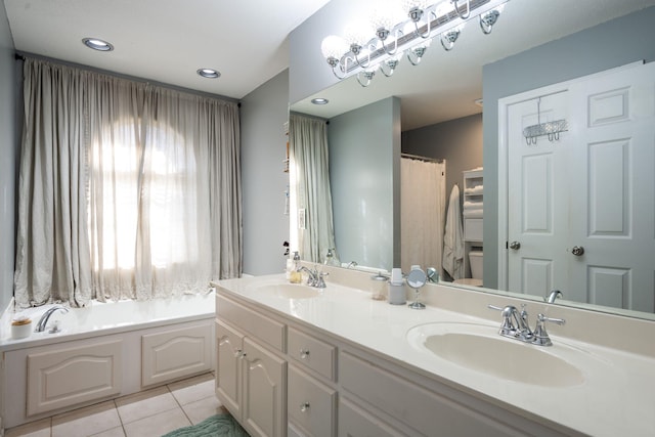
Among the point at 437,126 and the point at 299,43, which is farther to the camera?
the point at 299,43

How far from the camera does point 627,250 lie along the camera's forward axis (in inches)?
40.8

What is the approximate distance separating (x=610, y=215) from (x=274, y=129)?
8.17ft

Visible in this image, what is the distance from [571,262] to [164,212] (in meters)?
3.06

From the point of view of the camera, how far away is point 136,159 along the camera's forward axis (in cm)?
302

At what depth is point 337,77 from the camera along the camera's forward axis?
6.64 ft

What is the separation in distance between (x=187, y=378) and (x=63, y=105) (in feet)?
7.63

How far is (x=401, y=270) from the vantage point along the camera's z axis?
5.57 ft

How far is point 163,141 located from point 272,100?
3.53 ft

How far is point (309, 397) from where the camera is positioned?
1335 millimetres

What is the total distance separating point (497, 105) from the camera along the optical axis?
132cm

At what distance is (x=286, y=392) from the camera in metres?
1.50

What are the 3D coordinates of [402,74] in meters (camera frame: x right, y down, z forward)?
(0.37, -0.70, 1.69)

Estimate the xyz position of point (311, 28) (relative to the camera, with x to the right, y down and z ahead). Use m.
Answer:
(-0.10, -1.19, 2.17)

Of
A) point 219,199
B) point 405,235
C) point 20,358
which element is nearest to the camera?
point 405,235

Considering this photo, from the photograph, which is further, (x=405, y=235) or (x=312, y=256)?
(x=312, y=256)

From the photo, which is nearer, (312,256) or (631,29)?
(631,29)

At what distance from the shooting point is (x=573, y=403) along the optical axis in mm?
730

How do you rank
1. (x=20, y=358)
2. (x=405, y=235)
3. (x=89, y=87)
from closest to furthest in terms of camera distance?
(x=405, y=235), (x=20, y=358), (x=89, y=87)

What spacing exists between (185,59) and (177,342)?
85.2 inches

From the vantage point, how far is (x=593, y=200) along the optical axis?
110 cm

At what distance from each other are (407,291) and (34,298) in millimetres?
2722

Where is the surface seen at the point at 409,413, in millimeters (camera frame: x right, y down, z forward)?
(226, 536, 949)
